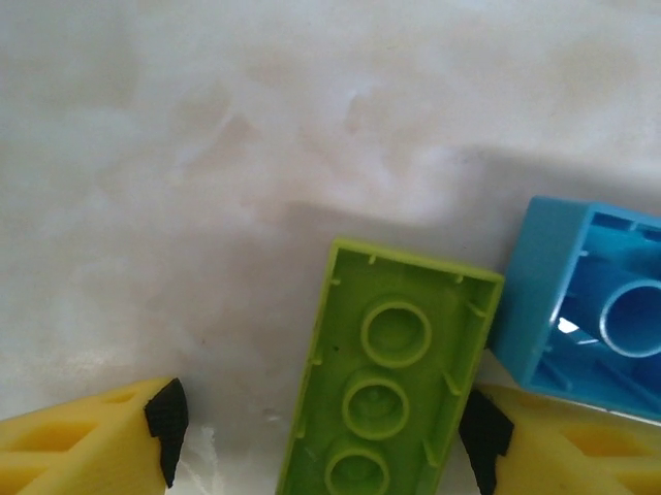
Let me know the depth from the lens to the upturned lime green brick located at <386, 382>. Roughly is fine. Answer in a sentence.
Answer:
The estimated depth of the upturned lime green brick located at <386, 382> from the camera is 3 in.
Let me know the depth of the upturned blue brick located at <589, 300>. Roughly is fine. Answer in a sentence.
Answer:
The estimated depth of the upturned blue brick located at <589, 300> from the camera is 3 in.
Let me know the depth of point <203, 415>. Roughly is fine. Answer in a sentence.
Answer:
The estimated depth of point <203, 415> from the camera is 4 in.
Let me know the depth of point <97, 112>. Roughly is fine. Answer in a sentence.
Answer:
The estimated depth of point <97, 112> from the camera is 3 in.
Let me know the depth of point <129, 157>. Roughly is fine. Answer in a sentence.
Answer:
The estimated depth of point <129, 157> from the camera is 3 in.
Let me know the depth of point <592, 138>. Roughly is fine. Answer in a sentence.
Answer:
The estimated depth of point <592, 138> from the camera is 3 in.
